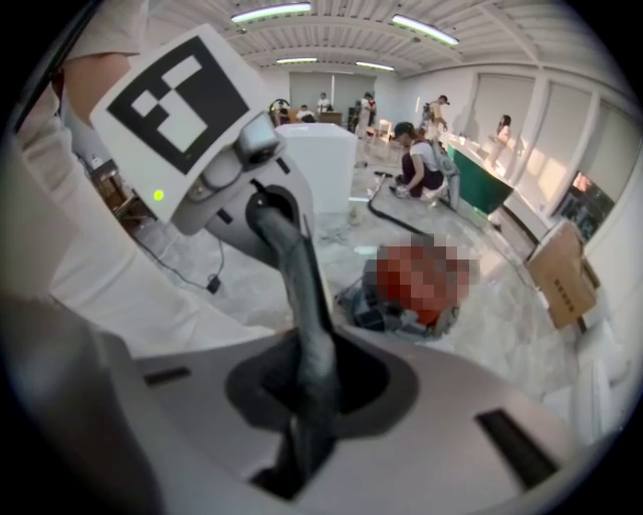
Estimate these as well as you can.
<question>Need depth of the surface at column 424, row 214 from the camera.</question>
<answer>1248 mm.</answer>
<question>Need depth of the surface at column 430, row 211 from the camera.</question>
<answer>1290 mm.</answer>
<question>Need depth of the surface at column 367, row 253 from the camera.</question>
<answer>915 mm.</answer>
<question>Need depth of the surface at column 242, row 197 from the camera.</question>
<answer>99 mm.</answer>
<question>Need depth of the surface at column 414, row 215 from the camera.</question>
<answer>1219 mm.</answer>
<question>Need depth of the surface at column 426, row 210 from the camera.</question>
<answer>1295 mm.</answer>
